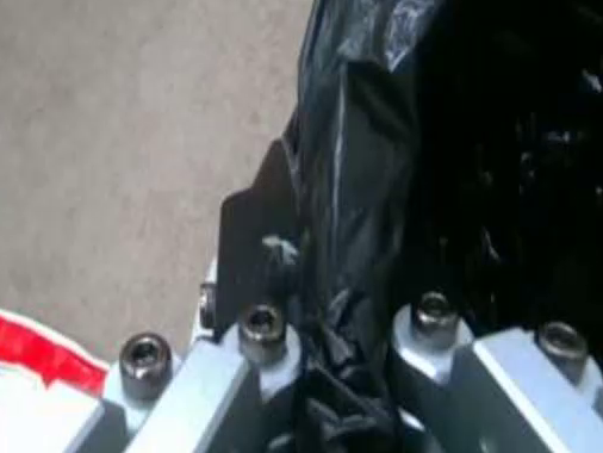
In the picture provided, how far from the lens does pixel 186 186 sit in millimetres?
634

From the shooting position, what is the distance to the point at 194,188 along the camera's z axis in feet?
2.074

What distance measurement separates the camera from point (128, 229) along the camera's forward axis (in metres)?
0.604

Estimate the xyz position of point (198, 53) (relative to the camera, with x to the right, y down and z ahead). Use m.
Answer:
(-0.134, -0.167, 0.739)

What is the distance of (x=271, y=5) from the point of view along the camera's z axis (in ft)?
2.581

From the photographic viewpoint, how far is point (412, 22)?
123 mm

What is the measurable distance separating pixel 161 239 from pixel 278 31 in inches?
11.06

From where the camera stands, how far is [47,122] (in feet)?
2.221

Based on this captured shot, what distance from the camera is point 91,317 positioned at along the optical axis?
555 mm

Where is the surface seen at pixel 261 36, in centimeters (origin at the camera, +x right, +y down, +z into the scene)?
(-5.4, -18.6, 75.6)

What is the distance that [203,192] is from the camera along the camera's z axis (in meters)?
0.630

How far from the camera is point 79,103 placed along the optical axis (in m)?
0.694

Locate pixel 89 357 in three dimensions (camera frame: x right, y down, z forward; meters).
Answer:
(-0.192, 0.089, 0.519)
